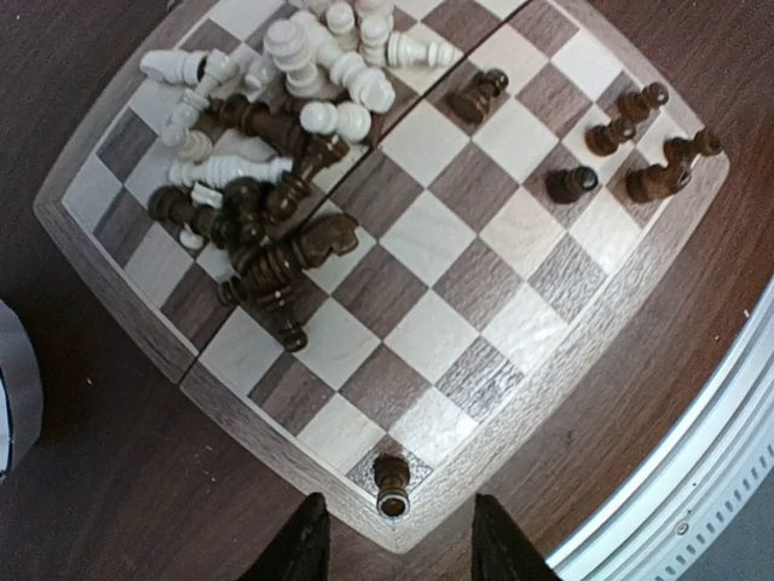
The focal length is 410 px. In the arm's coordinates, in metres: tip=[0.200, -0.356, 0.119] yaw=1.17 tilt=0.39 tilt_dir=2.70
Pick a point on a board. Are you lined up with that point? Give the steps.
Board: pixel (479, 295)
Where the gripper would land: (399, 414)
Gap right in the image ≈ 0.034 m
Gap up in the image ≈ 0.053 m
Image right, in the arm's axes = (cos(yaw), sin(yaw)) = (cos(1.17), sin(1.17)) = (0.390, 0.921)
Image up, in the arm's axes = (-sin(yaw), cos(yaw)) = (-0.921, 0.390)
Move = gap right · image right + gap up · image up = 0.034 · (0.390, 0.921) + 0.053 · (-0.921, 0.390) = (-0.036, 0.052) m
New position = tip + move = (0.200, -0.356) + (-0.036, 0.052) = (0.164, -0.304) m
Distance to move = √((-0.036)² + 0.052²) = 0.063 m
Lined up (within 0.02 m)? 0.063 ≥ 0.02, so no
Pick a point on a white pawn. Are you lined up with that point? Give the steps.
White pawn: pixel (347, 120)
Where the gripper would land: (399, 414)
Gap right in the image ≈ -0.020 m
Gap up in the image ≈ 0.119 m
Image right, in the arm's axes = (cos(yaw), sin(yaw)) = (cos(1.17), sin(1.17)) = (0.390, 0.921)
Image up, in the arm's axes = (-sin(yaw), cos(yaw)) = (-0.921, 0.390)
Move = gap right · image right + gap up · image up = -0.020 · (0.390, 0.921) + 0.119 · (-0.921, 0.390) = (-0.117, 0.028) m
New position = tip + move = (0.200, -0.356) + (-0.117, 0.028) = (0.083, -0.328) m
Distance to move = √((-0.117)² + 0.028²) = 0.120 m
Lined up (within 0.02 m)? 0.120 ≥ 0.02, so no
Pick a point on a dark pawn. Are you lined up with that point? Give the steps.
Dark pawn: pixel (472, 103)
Where the gripper would land: (399, 414)
Gap right in the image ≈ 0.029 m
Gap up in the image ≈ 0.133 m
Image right, in the arm's axes = (cos(yaw), sin(yaw)) = (cos(1.17), sin(1.17)) = (0.390, 0.921)
Image up, in the arm's axes = (-sin(yaw), cos(yaw)) = (-0.921, 0.390)
Move = gap right · image right + gap up · image up = 0.029 · (0.390, 0.921) + 0.133 · (-0.921, 0.390) = (-0.111, 0.079) m
New position = tip + move = (0.200, -0.356) + (-0.111, 0.079) = (0.089, -0.277) m
Distance to move = √((-0.111)² + 0.079²) = 0.136 m
Lined up (within 0.02 m)? 0.136 ≥ 0.02, so no
